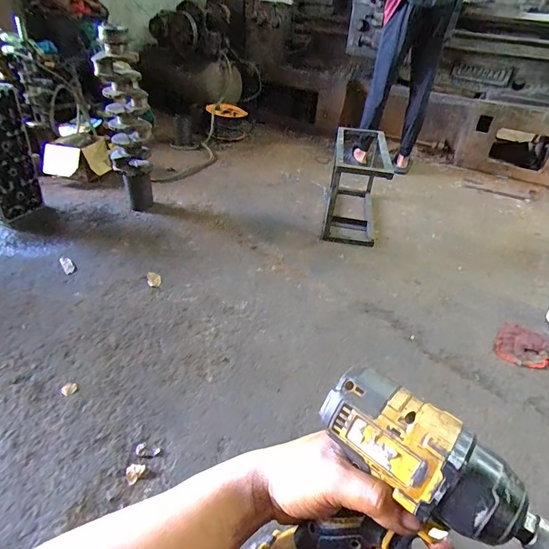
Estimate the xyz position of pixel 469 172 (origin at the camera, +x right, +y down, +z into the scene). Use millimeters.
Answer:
(1291, -677, 2515)

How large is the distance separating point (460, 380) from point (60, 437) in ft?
3.567

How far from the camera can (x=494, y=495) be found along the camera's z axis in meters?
0.218

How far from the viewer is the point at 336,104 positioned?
2.685 metres

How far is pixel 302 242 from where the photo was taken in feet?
5.612

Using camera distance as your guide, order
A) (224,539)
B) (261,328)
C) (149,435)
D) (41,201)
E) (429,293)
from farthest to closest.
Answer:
1. (41,201)
2. (429,293)
3. (261,328)
4. (149,435)
5. (224,539)

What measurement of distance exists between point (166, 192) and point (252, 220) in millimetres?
522

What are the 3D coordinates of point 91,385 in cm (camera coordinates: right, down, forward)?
(-49.3, 29.9, 101.9)

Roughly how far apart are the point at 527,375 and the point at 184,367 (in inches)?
40.75

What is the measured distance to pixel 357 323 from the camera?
1300 mm

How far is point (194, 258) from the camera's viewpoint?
153.9 centimetres

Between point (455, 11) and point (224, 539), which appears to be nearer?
point (224, 539)

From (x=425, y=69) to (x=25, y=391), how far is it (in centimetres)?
232.7

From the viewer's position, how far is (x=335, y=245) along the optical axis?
1696 millimetres

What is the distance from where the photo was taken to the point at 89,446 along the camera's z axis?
882 millimetres

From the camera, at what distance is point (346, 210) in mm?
2053

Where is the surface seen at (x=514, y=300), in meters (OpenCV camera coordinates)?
(0.925, 0.102, 1.458)

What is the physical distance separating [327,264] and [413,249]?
1.375ft

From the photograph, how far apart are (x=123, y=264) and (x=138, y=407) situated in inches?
24.97

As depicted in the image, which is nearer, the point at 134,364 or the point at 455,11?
the point at 134,364

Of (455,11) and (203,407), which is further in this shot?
(455,11)

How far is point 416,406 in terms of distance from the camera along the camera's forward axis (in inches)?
10.11

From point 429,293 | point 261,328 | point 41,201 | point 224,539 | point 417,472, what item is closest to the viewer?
point 417,472
